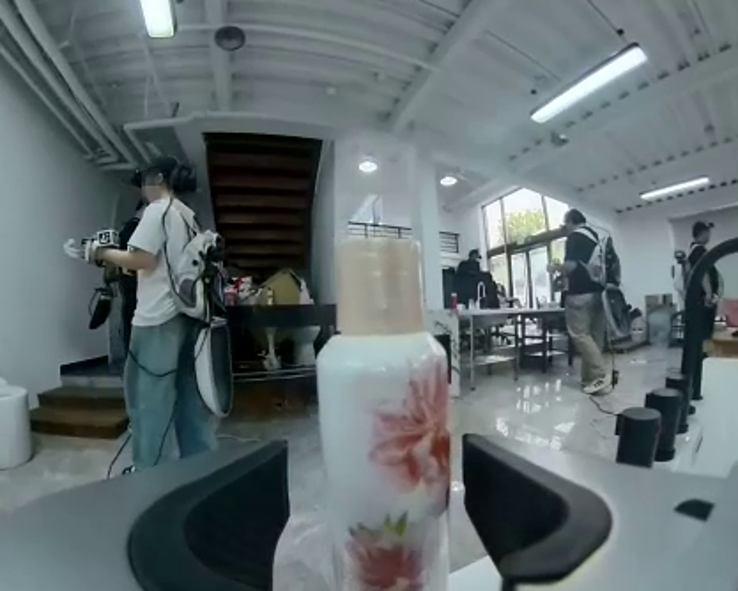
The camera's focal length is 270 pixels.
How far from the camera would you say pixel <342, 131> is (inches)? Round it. 101 in
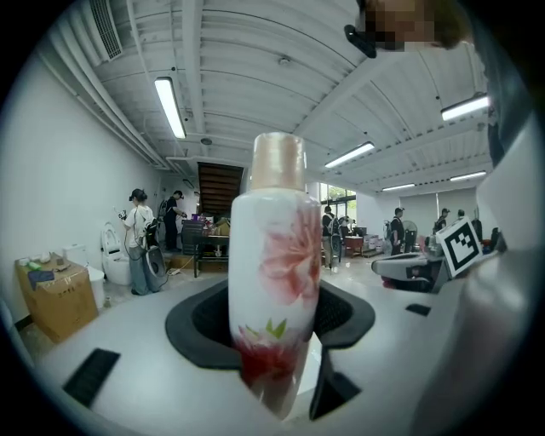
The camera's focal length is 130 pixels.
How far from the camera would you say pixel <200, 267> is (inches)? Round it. 103 in
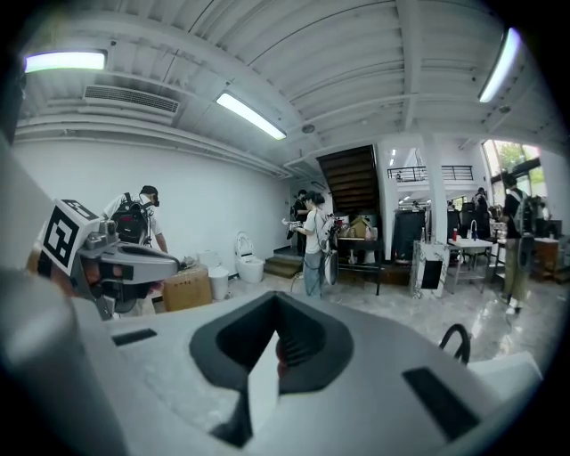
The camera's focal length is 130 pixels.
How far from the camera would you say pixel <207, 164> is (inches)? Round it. 89 in
